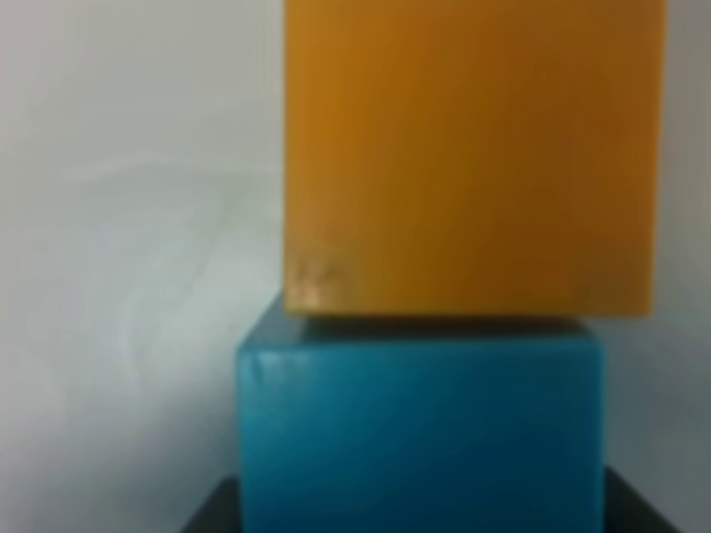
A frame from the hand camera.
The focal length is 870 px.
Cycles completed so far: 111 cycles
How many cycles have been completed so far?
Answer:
So far, 111 cycles have been completed.
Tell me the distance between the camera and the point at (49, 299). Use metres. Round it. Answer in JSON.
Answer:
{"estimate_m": 0.13}
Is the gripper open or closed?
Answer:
The gripper looks closed around an object.
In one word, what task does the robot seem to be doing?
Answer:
Stacking
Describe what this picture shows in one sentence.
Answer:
A blurry close-up shows an orange block right next to a blue block between dark gripper fingers, with a pale grey surface behind them.
